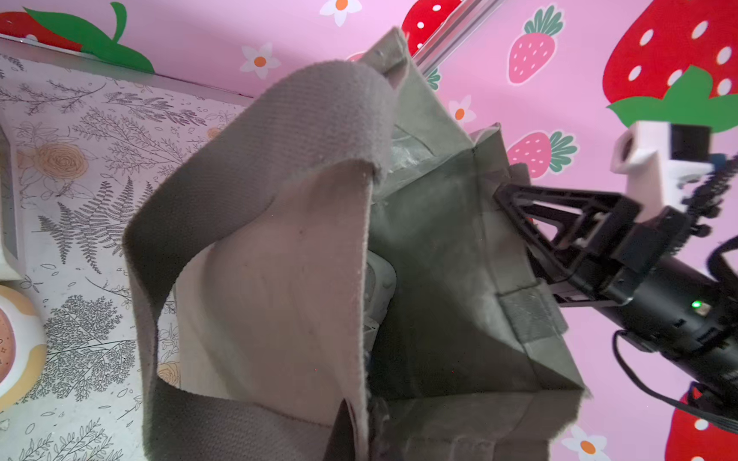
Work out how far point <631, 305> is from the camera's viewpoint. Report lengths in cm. 17.0 cm
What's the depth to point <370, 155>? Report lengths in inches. 3.1 in
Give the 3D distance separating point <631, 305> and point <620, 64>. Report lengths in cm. 35.9 cm
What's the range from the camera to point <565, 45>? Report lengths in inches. 16.5 in
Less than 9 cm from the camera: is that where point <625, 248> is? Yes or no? no
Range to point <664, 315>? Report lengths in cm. 16.2 cm
